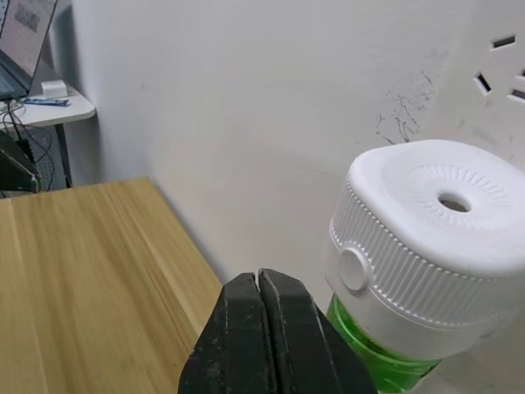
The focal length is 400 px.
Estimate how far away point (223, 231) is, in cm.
43.6
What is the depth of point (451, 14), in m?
0.167
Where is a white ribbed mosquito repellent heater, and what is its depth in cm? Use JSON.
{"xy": [439, 243], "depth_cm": 9.1}
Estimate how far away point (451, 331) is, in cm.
10.1
